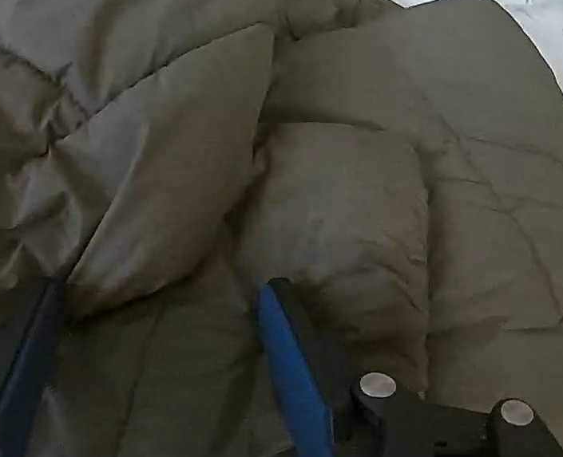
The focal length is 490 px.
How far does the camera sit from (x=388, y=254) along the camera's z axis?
11.7 centimetres

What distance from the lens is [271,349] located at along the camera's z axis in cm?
10.7

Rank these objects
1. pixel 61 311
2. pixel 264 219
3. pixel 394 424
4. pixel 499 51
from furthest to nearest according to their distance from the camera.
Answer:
pixel 499 51, pixel 264 219, pixel 61 311, pixel 394 424

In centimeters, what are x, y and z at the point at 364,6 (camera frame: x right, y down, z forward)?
(4.9, -11.3, 23.8)

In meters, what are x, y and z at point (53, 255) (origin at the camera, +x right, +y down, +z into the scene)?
(-0.055, 0.008, 0.109)

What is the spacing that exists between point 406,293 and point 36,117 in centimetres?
10.6

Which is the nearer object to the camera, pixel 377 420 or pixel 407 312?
pixel 377 420

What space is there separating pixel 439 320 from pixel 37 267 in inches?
4.09

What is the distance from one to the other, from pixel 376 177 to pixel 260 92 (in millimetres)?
40

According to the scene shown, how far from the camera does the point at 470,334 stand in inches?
4.87

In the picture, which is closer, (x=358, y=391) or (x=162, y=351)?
(x=358, y=391)

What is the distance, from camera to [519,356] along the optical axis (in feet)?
0.403

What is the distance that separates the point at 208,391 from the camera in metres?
0.109

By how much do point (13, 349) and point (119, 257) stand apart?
36 millimetres

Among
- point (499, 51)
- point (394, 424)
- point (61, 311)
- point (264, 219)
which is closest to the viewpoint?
point (394, 424)

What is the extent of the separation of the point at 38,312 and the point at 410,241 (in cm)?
8.8

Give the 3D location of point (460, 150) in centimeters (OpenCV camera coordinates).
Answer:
(6.0, -2.3, 15.3)

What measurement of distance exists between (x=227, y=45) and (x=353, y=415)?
9.9 cm

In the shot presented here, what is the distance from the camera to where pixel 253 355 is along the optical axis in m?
0.116

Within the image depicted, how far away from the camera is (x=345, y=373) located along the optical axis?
0.285 ft

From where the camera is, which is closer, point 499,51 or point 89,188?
point 89,188

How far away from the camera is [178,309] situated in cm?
11.8

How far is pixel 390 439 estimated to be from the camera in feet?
0.229
